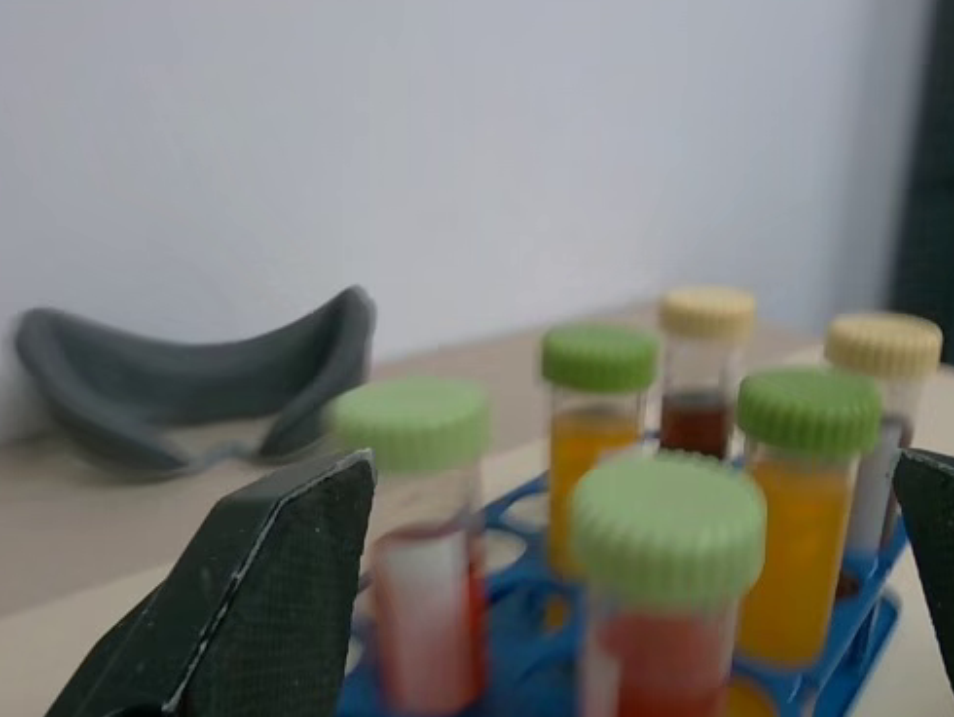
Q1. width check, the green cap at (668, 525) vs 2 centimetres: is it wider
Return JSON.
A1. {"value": true}

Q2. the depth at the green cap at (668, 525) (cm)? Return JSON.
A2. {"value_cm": 12.5}

